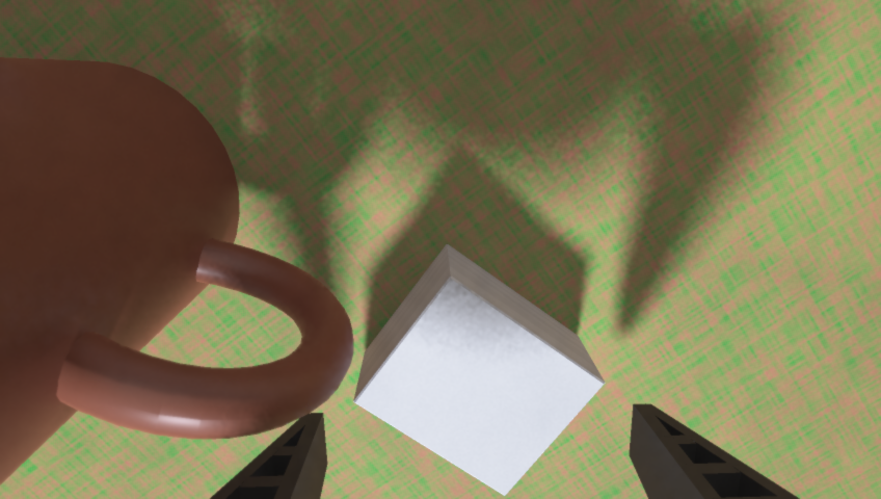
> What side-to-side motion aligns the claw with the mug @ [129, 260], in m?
0.059 m to the left
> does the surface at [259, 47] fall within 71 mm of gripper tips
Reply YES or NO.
NO
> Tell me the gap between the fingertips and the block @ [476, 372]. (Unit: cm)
1.8 cm
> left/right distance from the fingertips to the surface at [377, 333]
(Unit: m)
0.026 m to the left
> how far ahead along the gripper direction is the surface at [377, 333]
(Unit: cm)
2.4 cm
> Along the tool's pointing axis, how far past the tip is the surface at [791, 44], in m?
0.025 m
